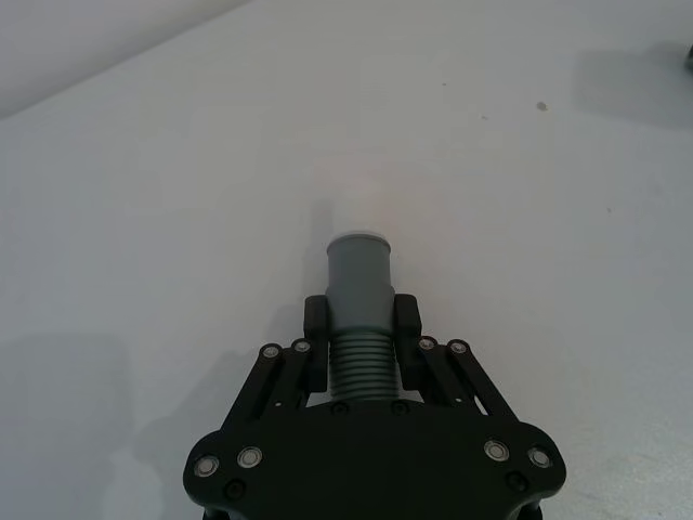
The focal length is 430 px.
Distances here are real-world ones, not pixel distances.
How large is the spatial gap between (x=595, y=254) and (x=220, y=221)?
18.8 centimetres

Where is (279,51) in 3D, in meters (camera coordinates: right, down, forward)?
(-0.042, -0.135, 0.273)

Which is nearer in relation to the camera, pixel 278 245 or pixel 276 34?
pixel 278 245

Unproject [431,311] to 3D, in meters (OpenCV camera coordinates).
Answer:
(0.039, 0.022, 0.192)

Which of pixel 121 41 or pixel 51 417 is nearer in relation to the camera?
pixel 51 417

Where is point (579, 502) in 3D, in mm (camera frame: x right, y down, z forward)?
(92, 94, 165)

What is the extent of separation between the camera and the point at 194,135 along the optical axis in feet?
0.787

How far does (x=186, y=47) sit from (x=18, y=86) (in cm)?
11.2

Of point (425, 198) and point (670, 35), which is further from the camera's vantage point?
point (670, 35)

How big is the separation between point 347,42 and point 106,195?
174 mm

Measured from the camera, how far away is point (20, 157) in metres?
0.232

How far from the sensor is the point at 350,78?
260 mm

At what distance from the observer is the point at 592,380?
0.608 ft

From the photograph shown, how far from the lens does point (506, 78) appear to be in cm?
26.2

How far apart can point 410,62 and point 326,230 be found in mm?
133

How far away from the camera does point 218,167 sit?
22.9 centimetres

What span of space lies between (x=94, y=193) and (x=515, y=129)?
232mm

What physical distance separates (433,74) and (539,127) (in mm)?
71

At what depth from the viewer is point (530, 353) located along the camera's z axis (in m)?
0.188

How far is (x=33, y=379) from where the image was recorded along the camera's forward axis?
173mm

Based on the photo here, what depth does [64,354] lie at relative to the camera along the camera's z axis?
0.178m
